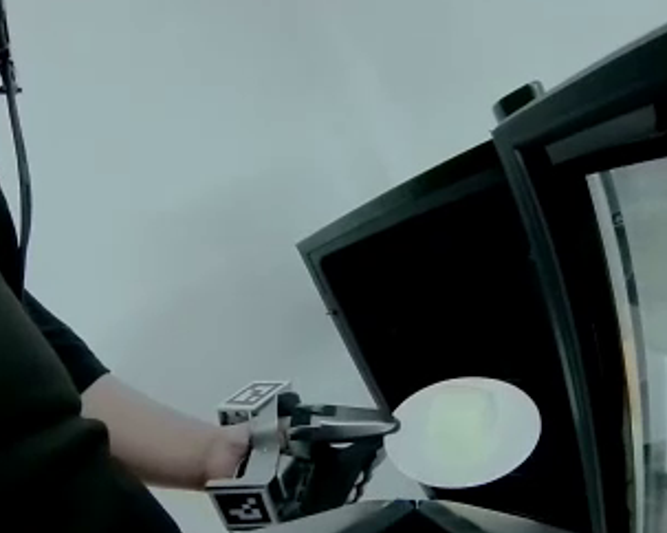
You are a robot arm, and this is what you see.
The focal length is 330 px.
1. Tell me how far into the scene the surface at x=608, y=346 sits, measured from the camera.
0.147 metres
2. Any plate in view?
Yes
